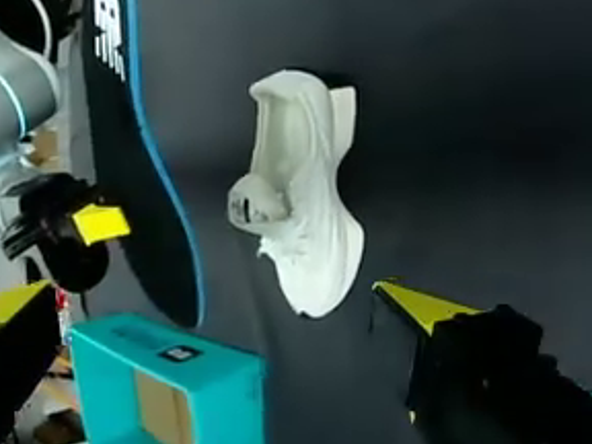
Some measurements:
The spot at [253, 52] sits 0.579m from the camera.
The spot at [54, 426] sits 2.765m from the camera.
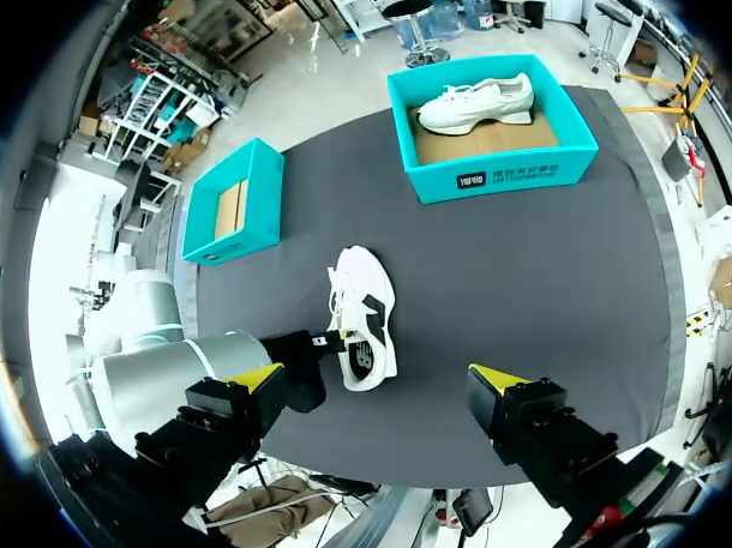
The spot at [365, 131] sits 0.613m from the camera.
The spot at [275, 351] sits 0.269m from the camera.
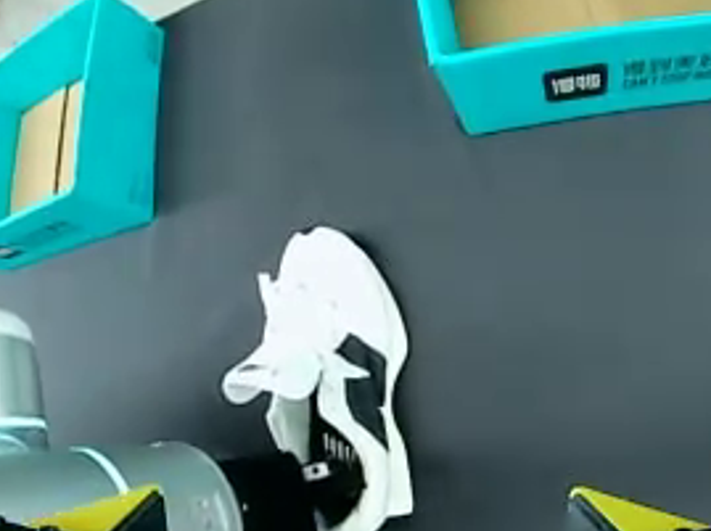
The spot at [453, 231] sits 0.520m from the camera.
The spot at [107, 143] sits 0.604m from the camera.
